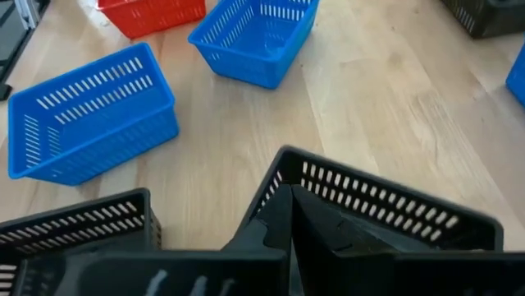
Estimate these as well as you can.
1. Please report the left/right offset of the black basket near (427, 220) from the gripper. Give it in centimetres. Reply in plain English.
The lateral shift required before the jaws line up with the black basket near (427, 220) is 10.8 cm right.
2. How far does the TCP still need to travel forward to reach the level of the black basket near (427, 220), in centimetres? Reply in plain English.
Looking down the gripper's axis, the fingertips are behind the black basket near (427, 220) by 6.7 cm.
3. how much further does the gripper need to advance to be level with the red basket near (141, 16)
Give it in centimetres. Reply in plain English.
Ignoring sideways offset, the red basket near (141, 16) is ahead of the fingertips along the gripper's axis by 31.8 cm.
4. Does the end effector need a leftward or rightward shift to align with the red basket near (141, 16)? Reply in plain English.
The lateral correction needed for the red basket near (141, 16) is to the left.
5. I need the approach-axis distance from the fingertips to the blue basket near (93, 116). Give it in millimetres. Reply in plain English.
For the fingertips to be even with the blue basket near (93, 116), the arm must advance 217 mm.
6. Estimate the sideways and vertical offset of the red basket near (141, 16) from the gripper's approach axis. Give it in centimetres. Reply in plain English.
The in-plane displacement from the gripper axis to the red basket near (141, 16) amounts to 18.4 cm left and 10.1 cm up.
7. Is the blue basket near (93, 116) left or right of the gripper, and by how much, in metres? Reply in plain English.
To be in line with the blue basket near (93, 116), the fingertips should slide 0.216 m left.
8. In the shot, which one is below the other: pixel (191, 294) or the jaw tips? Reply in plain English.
In the shot, pixel (191, 294) is below the jaw tips.
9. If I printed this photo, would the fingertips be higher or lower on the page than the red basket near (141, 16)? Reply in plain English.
In the photo, the fingertips appear lower than the red basket near (141, 16).
